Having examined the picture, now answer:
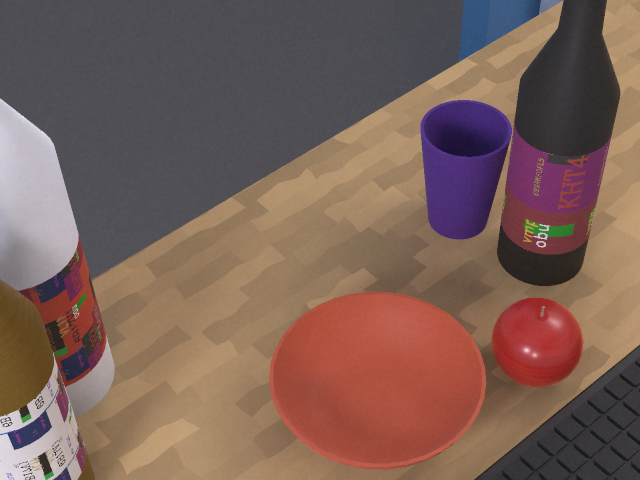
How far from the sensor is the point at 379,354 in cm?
86.8

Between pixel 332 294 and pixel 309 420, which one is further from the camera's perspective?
pixel 332 294

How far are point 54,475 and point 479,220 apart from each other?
43.0 cm

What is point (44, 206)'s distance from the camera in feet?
2.29

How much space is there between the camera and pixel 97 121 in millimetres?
2431

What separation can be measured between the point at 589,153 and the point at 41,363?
17.04 inches

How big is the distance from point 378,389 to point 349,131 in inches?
12.60

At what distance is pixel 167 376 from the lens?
0.87m

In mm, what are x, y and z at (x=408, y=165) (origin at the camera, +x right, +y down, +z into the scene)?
(86, -72, 1034)

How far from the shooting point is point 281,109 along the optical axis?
244.3cm

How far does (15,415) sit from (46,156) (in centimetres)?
16.7

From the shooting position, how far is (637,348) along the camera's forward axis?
855 millimetres

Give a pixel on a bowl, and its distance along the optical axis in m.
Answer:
(377, 380), 0.853 m

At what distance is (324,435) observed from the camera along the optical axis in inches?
31.96

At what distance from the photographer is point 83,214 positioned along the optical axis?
2223 mm

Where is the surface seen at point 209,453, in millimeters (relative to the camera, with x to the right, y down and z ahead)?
(-84, 163, 815)

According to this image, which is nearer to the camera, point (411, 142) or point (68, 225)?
point (68, 225)

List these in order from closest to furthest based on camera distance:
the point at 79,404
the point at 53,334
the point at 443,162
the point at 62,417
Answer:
1. the point at 62,417
2. the point at 53,334
3. the point at 79,404
4. the point at 443,162
